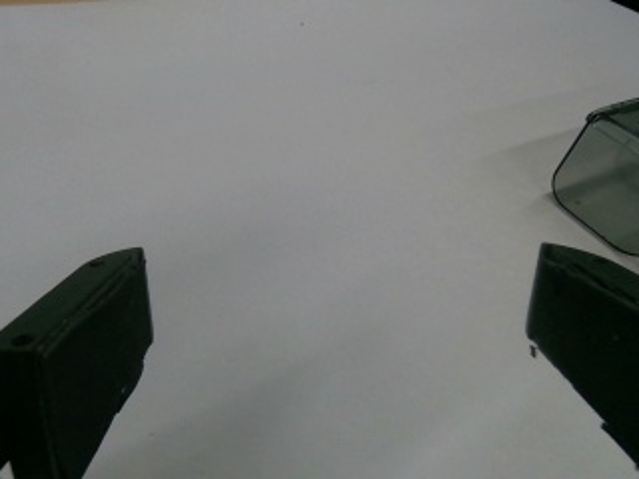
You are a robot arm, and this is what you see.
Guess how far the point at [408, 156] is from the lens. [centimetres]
~25.0 centimetres
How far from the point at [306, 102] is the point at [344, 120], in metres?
~0.028 metres
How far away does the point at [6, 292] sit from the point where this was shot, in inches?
~6.0 inches
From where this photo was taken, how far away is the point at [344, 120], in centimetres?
~26.6 centimetres
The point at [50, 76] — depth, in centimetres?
~25.0 centimetres
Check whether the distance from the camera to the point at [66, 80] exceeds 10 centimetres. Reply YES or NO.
YES
